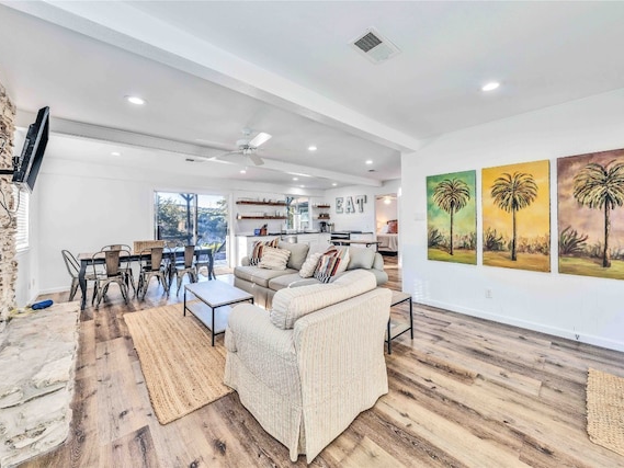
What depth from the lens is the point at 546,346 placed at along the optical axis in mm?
2852

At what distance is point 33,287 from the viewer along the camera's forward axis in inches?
176

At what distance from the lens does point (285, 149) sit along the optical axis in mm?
4658

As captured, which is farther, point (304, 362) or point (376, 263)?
point (376, 263)

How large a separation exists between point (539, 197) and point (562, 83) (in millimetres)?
1191

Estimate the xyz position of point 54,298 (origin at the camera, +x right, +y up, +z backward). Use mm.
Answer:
(-4406, -1105, -4540)

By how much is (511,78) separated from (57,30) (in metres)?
3.53

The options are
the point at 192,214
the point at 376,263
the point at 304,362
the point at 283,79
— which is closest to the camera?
the point at 304,362

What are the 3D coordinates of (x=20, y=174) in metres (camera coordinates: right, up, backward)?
(-2.16, 0.44, -1.96)

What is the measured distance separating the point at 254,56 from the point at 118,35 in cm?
87

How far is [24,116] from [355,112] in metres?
3.71

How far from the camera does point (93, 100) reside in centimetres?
270

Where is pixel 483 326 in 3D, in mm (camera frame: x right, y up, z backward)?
(2118, -1142, -3374)

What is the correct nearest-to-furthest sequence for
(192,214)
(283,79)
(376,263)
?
1. (283,79)
2. (376,263)
3. (192,214)

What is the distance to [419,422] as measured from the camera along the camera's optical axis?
1800 millimetres

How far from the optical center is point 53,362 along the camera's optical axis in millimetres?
1835

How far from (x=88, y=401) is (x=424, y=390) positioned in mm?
2574

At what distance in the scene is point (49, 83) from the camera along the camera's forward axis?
237 cm

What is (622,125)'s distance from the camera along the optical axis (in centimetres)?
270

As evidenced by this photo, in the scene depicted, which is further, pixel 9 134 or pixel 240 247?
pixel 240 247

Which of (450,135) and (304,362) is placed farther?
(450,135)

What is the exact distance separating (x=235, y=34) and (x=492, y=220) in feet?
11.5

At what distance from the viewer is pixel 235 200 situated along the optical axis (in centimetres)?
778
